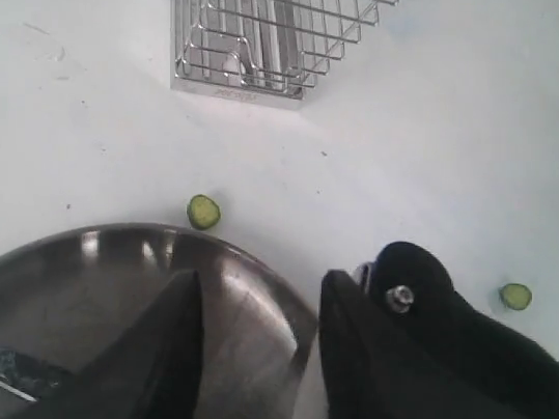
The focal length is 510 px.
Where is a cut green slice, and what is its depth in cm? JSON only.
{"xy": [204, 211], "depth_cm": 31.5}
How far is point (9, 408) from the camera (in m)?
0.07
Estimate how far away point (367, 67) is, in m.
0.44
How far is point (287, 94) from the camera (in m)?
0.38
